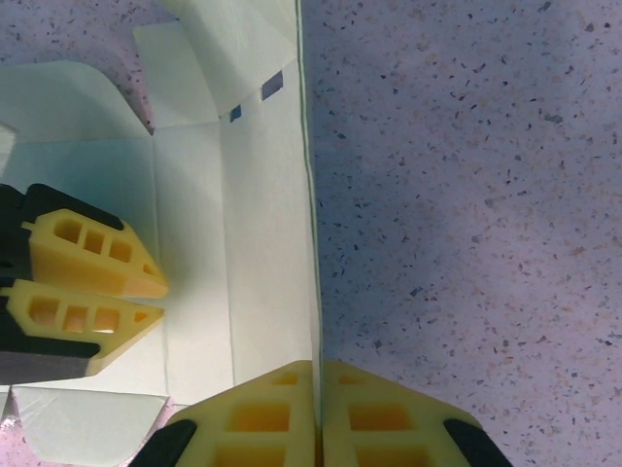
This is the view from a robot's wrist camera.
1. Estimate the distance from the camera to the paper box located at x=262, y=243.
The distance between the lens and the paper box located at x=262, y=243 is 17.1 cm.
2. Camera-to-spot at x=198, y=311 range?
The distance from the camera to the spot at x=198, y=311 is 19.4 cm.
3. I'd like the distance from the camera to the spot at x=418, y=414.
The spot at x=418, y=414 lies at roughly 6.5 cm from the camera.
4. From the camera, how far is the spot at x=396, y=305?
The spot at x=396, y=305 sits 18.3 cm from the camera.
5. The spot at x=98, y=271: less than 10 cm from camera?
no
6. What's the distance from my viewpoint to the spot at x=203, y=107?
The depth at the spot at x=203, y=107 is 18.6 cm.
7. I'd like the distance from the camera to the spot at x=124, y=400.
The depth at the spot at x=124, y=400 is 20.6 cm.
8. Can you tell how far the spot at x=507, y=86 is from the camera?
The depth of the spot at x=507, y=86 is 16.5 cm.
